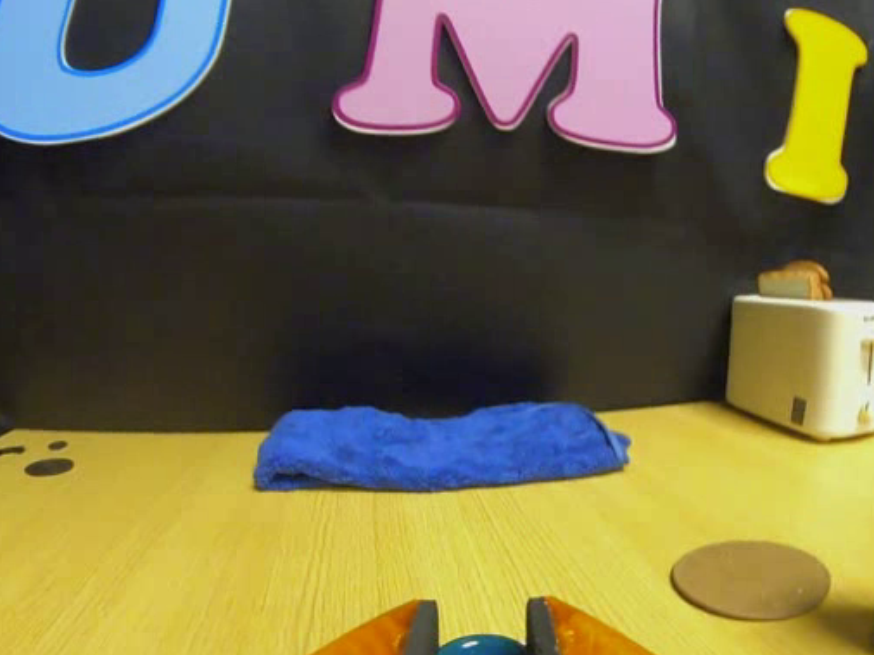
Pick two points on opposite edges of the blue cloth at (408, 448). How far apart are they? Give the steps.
True span ≈ 32.1 cm
Opposite edges: (259, 453), (628, 442)
Apparent span = √((628 − 259)² + (453 − 442)²) = 369 px
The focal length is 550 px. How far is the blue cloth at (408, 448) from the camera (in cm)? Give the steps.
Distance = focal length × true span / apparent span = 550 × 32.1 / 369 = 47.8 cm
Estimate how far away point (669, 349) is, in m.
0.63
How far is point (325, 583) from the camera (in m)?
0.28
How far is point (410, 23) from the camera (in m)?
0.44
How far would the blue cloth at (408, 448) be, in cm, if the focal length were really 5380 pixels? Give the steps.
Distance = focal length × true span / apparent span = 5380 × 32.1 / 369 = 468.0 cm
